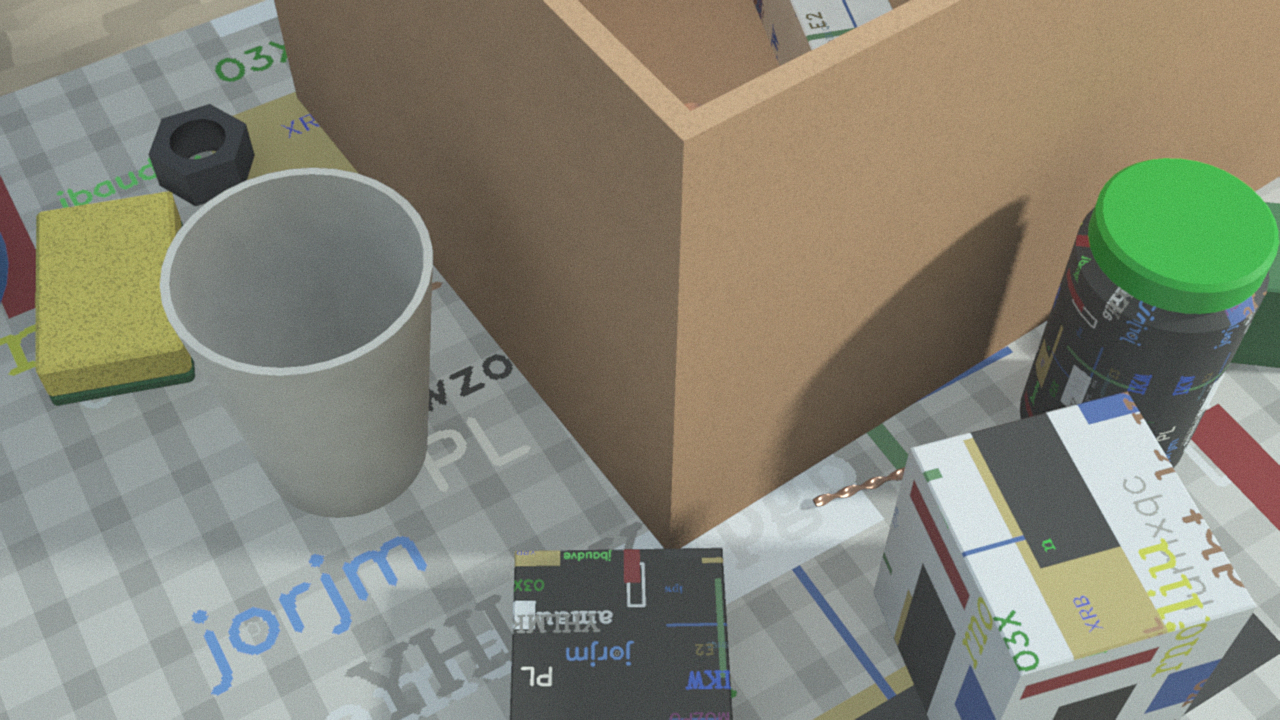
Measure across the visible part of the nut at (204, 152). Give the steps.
Actual span ~ 4.3 cm
Endpoints: (154, 170), (249, 138)
Apparent span = sqrt((249 - 154)**2 + (170 - 138)**2) = 100 px
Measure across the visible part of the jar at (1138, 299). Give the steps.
Actual span ~ 6.2 cm
Endpoints: (1064, 274), (1243, 335)
Apparent span = sqrt((1243 - 1064)**2 + (335 - 274)**2) = 189 px
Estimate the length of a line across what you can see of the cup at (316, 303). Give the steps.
Actual span ~ 12.7 cm
Endpoints: (241, 184), (420, 468)
Apparent span = sqrt((420 - 241)**2 + (468 - 184)**2) = 336 px
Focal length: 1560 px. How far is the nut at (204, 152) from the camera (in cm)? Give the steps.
Depth = focal length * actual span / apparent span = 1560 * 4.3 / 100 = 67.1 cm
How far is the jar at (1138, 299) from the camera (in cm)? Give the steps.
Depth = focal length * actual span / apparent span = 1560 * 6.2 / 189 = 51.2 cm
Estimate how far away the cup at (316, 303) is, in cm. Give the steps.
Depth = focal length * actual span / apparent span = 1560 * 12.7 / 336 = 59.0 cm
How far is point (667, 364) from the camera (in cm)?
49.6
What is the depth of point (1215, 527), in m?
0.594
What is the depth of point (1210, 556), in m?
0.474
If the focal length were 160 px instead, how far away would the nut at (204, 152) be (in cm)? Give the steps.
Depth = focal length * actual span / apparent span = 160 * 4.3 / 100 = 6.9 cm
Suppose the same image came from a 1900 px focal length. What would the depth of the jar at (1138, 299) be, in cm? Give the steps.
Depth = focal length * actual span / apparent span = 1900 * 6.2 / 189 = 62.3 cm
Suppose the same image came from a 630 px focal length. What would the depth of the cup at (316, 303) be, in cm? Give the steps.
Depth = focal length * actual span / apparent span = 630 * 12.7 / 336 = 23.8 cm
